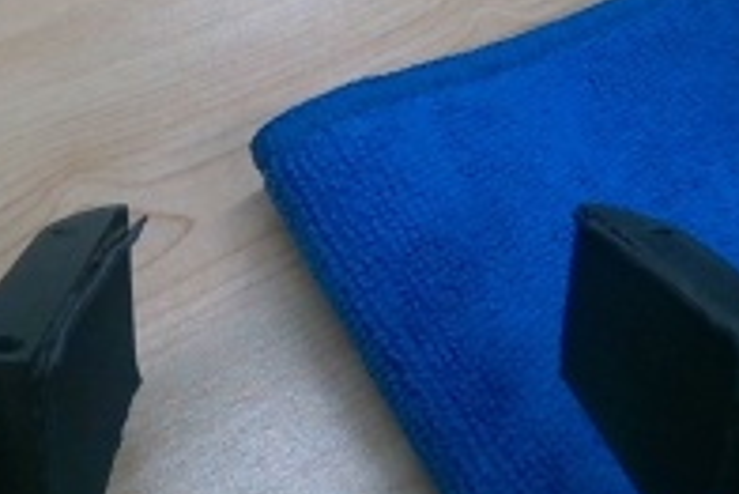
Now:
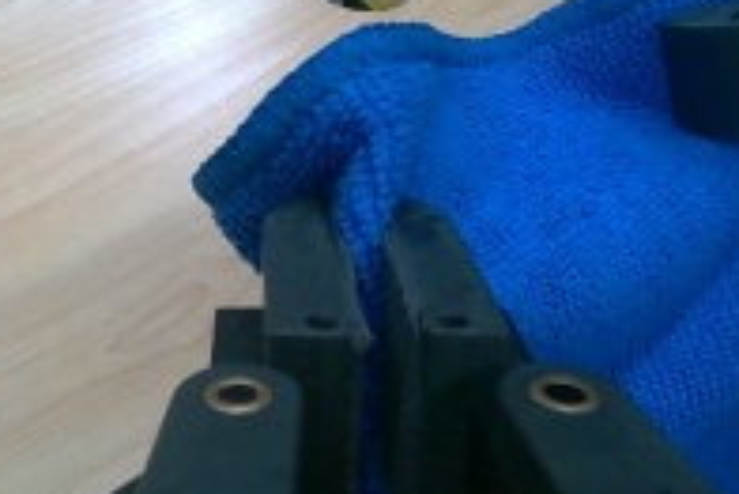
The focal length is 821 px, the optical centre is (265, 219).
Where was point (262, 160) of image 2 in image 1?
moved
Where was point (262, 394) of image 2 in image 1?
on the gripper
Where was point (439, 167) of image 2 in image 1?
moved
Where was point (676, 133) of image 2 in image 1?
moved
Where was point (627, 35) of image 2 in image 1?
moved
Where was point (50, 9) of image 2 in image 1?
out of view
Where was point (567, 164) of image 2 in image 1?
moved
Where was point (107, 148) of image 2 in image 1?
out of view
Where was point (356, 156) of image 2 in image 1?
moved
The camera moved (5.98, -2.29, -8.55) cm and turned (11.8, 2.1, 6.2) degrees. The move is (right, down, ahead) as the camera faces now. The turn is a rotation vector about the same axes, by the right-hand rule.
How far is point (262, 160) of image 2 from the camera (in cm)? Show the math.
Same point in image 1: it moved, so can't triangulate
Estimated depth ≈ 11.0 cm
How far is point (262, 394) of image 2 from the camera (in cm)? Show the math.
Same point in image 1: it moves with the camera, so can't triangulate
Estimated depth ≈ 7.1 cm
